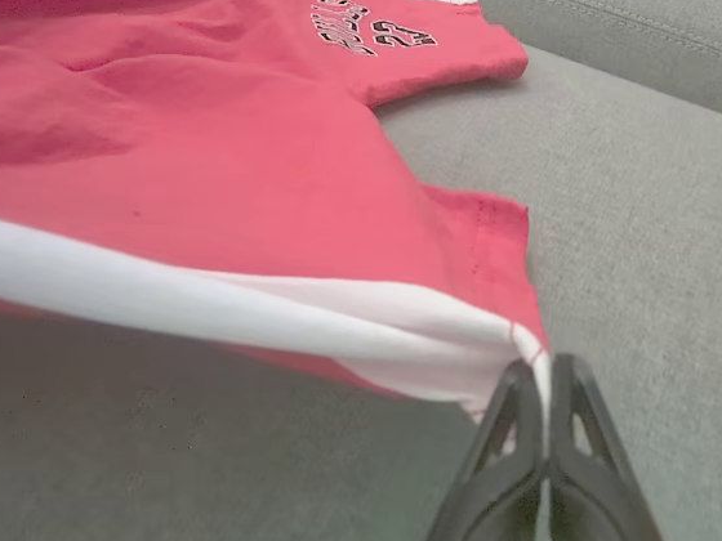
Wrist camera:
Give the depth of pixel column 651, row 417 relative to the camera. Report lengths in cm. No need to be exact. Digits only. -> 17
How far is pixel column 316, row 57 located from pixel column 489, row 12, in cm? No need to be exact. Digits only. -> 28
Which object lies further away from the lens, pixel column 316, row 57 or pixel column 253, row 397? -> pixel column 316, row 57
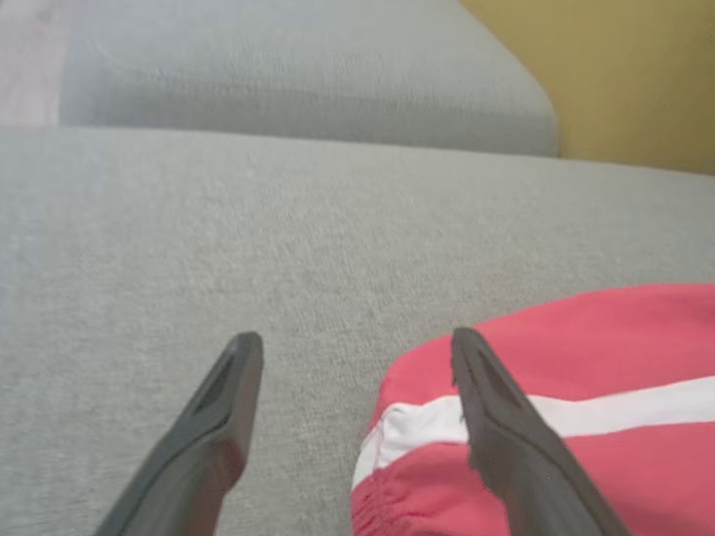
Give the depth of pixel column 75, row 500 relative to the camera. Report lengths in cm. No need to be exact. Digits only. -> 14
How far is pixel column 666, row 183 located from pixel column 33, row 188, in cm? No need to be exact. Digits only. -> 48
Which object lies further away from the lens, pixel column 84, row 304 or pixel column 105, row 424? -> pixel column 84, row 304
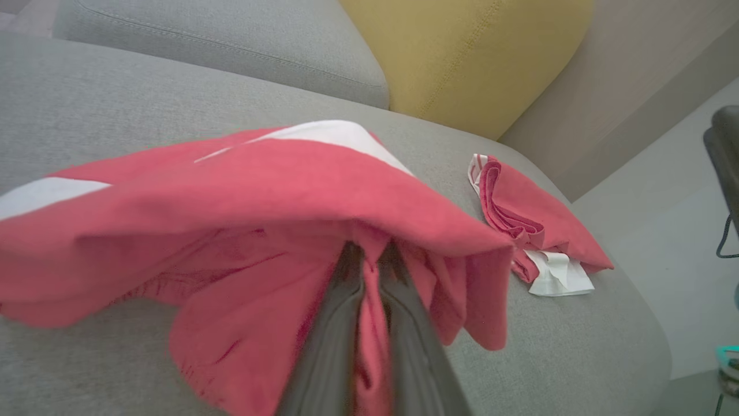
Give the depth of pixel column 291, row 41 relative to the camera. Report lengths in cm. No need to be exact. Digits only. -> 48
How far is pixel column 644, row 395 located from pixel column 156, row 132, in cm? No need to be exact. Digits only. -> 55
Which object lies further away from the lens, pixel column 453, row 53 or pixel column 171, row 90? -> pixel column 453, row 53
